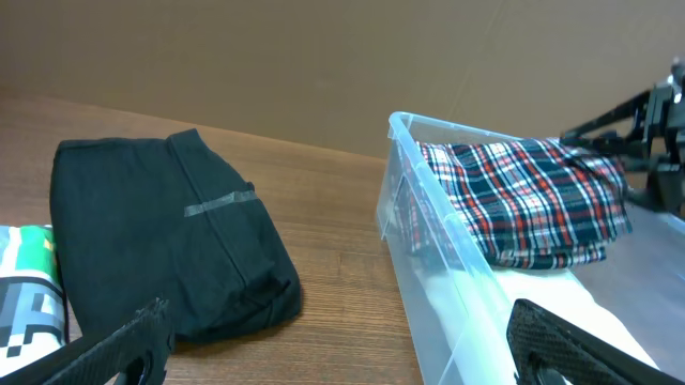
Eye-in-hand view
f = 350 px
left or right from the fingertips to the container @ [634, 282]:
right
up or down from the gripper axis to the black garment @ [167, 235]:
down
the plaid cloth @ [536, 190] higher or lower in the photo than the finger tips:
higher
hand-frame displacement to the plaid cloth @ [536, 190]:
right: 0.19 m, then down: 0.08 m, then forward: 0.24 m
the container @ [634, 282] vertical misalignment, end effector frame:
down: 0.17 m
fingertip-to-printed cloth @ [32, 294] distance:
0.25 m
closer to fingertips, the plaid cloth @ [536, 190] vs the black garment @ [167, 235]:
the black garment
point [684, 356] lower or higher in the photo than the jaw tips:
lower
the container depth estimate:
0.36 m
